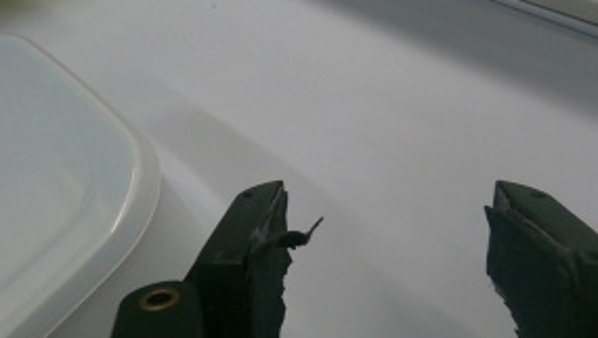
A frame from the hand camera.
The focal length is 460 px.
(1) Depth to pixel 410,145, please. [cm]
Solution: I'd estimate 18.3cm.
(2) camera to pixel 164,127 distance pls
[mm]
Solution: Its depth is about 224mm.
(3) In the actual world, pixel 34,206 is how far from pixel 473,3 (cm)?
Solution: The distance is about 22.7cm.
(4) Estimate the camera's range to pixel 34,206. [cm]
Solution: Looks like 21.4cm.
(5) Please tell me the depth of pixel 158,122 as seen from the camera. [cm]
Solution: 22.7cm, roughly.
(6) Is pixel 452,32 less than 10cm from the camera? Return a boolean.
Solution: false
